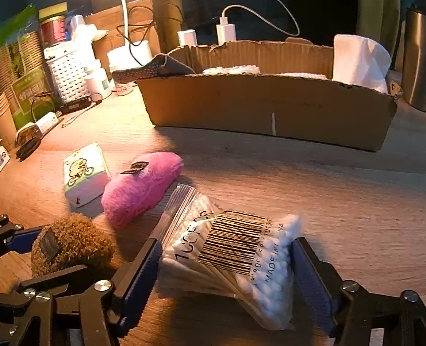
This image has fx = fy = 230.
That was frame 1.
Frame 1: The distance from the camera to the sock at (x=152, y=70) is 193 mm.
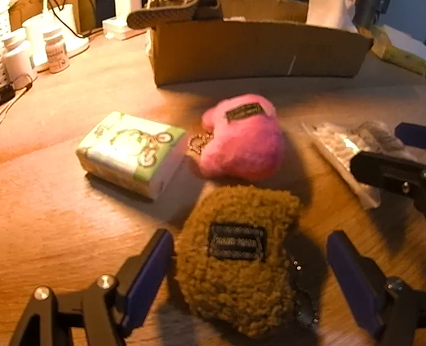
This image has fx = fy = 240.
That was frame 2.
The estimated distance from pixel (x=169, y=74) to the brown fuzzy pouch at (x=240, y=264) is 191 mm.
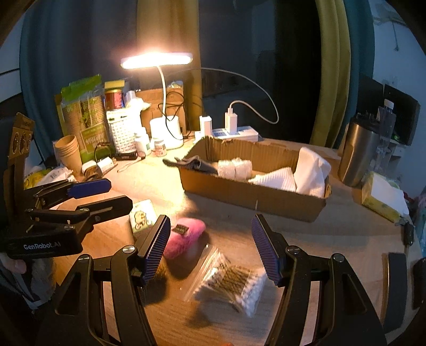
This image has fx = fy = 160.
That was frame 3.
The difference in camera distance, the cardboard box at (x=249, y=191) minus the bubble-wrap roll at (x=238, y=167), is -69 mm.
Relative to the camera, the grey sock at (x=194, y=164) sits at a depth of 255 mm.
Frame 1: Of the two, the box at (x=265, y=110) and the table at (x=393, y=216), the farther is the box.
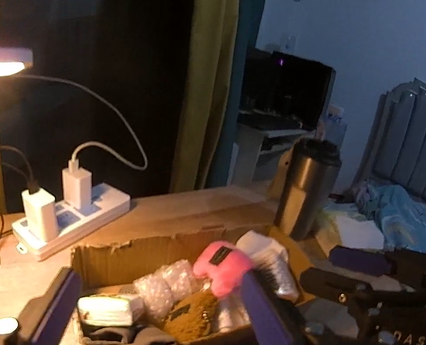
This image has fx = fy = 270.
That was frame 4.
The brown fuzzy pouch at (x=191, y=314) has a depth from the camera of 226 mm.
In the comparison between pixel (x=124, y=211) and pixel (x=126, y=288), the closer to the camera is pixel (x=126, y=288).
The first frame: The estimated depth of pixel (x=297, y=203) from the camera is 156 mm.
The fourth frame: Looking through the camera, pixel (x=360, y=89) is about 1773 mm away.
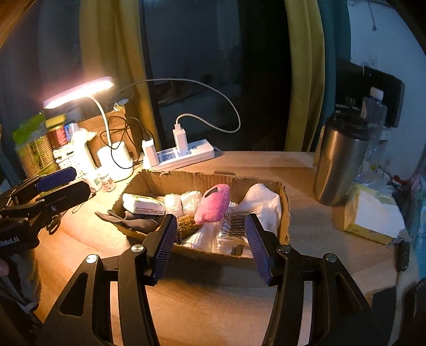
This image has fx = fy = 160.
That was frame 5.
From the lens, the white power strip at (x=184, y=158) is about 411 mm away.
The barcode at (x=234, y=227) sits 210 mm from the camera.
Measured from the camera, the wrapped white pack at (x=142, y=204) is 242 mm away.
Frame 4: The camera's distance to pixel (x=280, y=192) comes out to 471 mm.
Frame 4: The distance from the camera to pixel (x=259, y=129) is 1219 mm.
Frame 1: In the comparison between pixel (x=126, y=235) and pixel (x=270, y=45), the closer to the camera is pixel (x=126, y=235).
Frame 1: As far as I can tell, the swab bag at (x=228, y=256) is 103 mm from the camera.
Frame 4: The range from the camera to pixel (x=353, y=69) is 1752 mm.
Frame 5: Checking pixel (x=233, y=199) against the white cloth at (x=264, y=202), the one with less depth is the white cloth at (x=264, y=202).
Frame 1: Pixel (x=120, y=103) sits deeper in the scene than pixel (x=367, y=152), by 168 mm.
